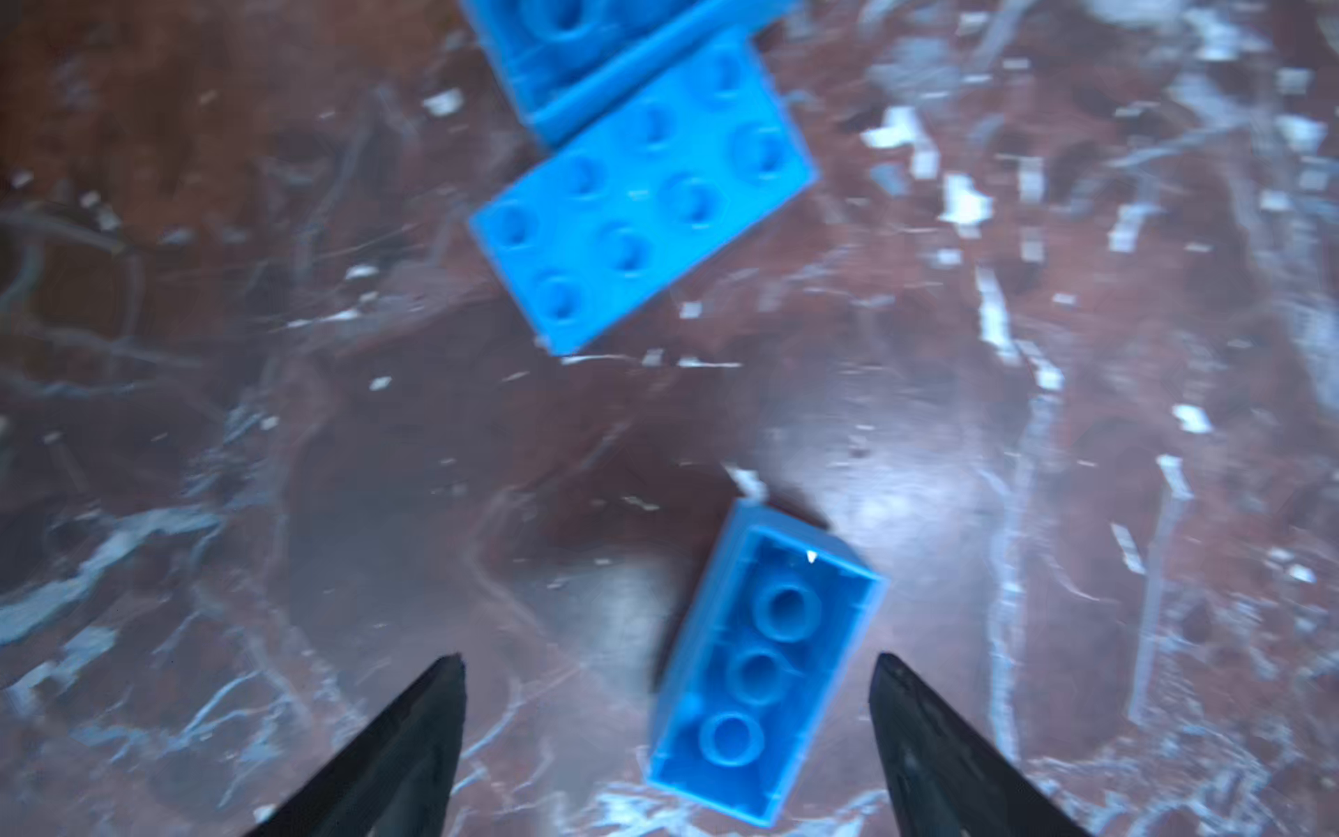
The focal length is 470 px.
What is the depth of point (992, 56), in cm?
11.1
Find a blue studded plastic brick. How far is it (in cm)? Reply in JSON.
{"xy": [690, 164], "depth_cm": 9.4}
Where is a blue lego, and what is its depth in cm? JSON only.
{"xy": [574, 54], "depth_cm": 9.1}
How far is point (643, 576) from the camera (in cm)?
12.8
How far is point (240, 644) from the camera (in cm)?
12.9
